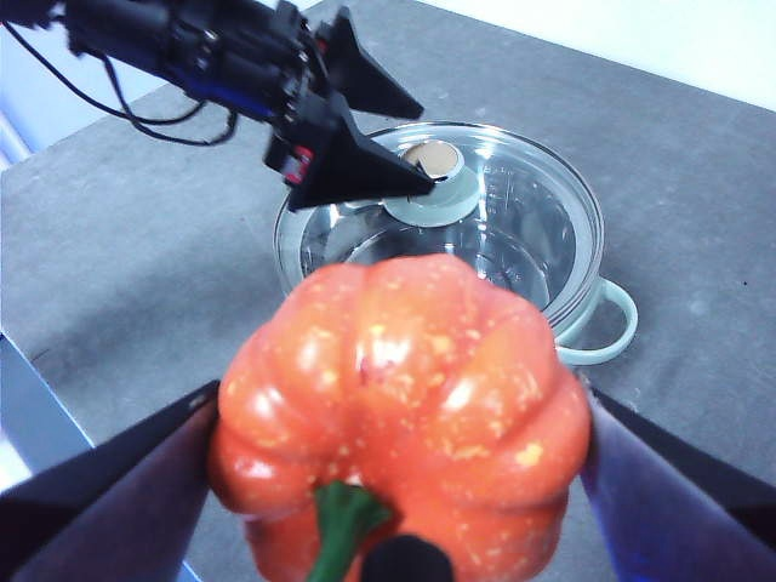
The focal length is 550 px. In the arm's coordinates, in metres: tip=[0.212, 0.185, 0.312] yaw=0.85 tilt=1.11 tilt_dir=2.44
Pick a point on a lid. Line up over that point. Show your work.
Lid: at (507, 206)
Going straight down, the gripper lands at: (397, 394)
Gap right in the image ≈ 0.090 m
Gap up in the image ≈ 0.305 m
Image right, in the arm's axes = (cos(yaw), sin(yaw)) = (cos(0.85), sin(0.85)) = (0.660, 0.751)
Image up, in the arm's axes = (-sin(yaw), cos(yaw)) = (-0.751, 0.660)
Move = gap right × image right + gap up × image up = 0.090 × (0.660, 0.751) + 0.305 × (-0.751, 0.660) = (-0.170, 0.269) m
New position = tip + move = (0.212, 0.185) + (-0.170, 0.269) = (0.042, 0.454) m
Length of the move = √((-0.170)² + 0.269²) = 0.318 m
Lined up before the move (within 0.02 m)? 0.318 ≥ 0.02, so no
